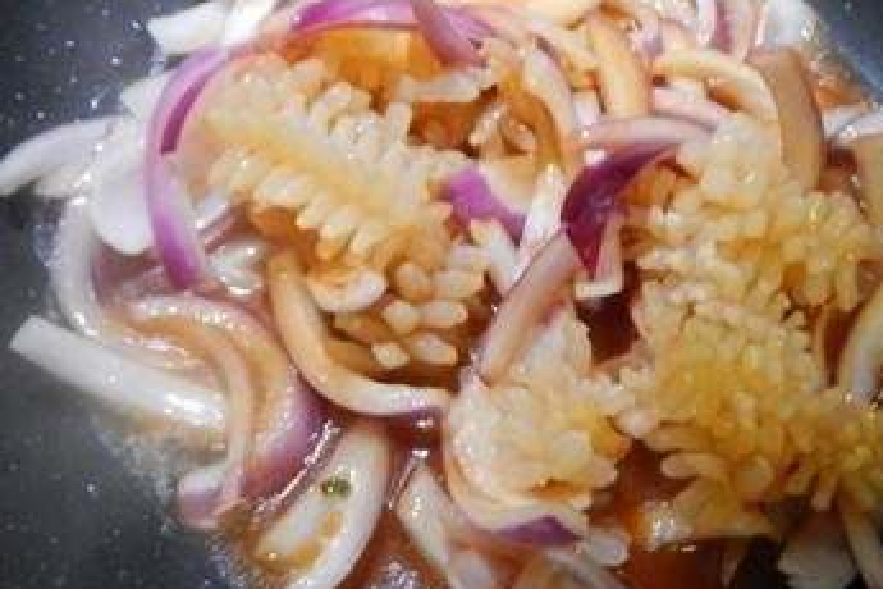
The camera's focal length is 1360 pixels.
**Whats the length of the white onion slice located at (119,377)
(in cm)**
4.6 cm end to end.

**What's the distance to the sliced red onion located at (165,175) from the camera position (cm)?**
About 28.1 cm.

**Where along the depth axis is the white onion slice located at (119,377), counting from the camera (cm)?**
It's 27.4 cm away.

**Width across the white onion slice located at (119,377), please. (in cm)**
Just about 1.0 cm.

